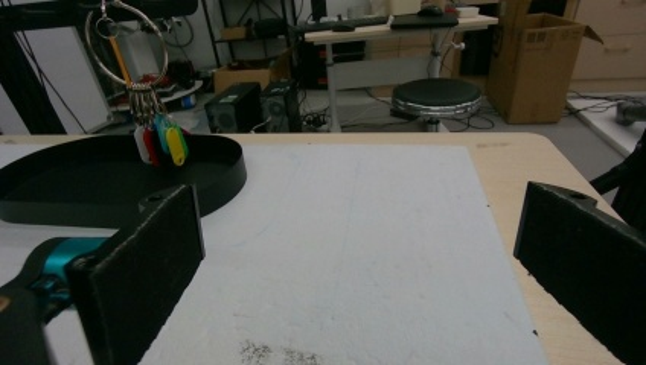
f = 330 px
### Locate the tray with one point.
column 75, row 189

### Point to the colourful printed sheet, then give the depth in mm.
No colourful printed sheet in view, so I can't say.

